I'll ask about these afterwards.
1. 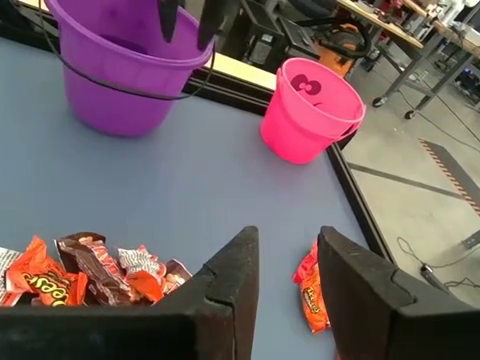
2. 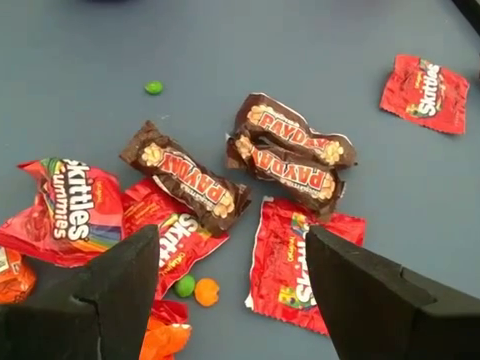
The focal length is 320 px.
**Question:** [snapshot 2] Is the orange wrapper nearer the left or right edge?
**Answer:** left

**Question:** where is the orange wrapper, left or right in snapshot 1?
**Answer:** left

